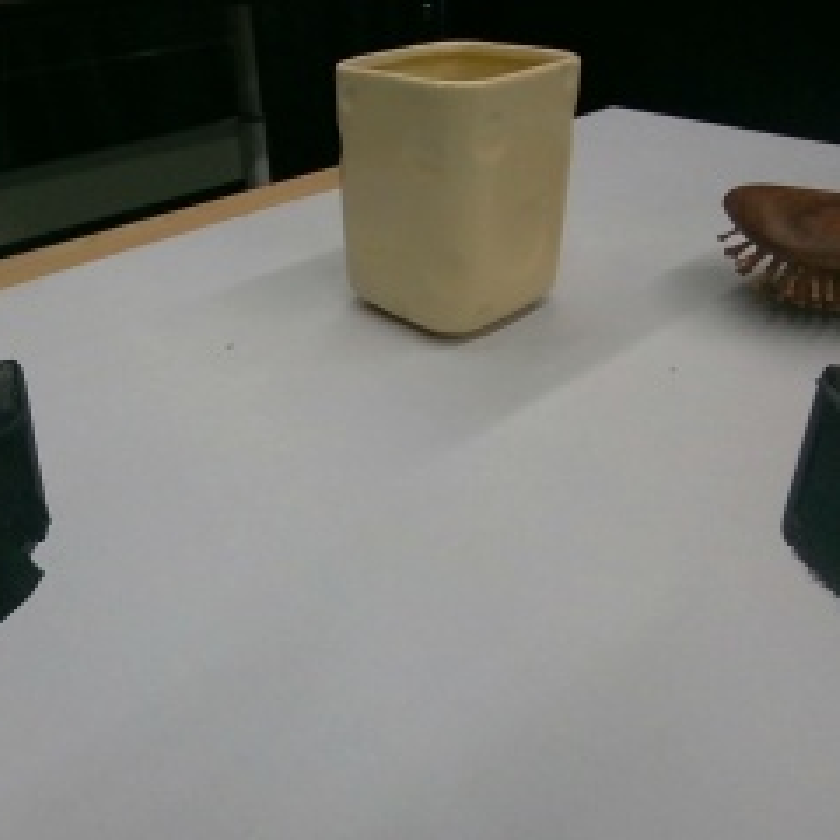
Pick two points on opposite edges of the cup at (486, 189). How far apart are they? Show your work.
True size ≈ 9.6 cm
Edges: (344, 189), (565, 189)
Apparent size = 565 - 344 = 221 px
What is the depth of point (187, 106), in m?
1.88
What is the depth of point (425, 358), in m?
0.33
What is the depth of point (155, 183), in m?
1.78
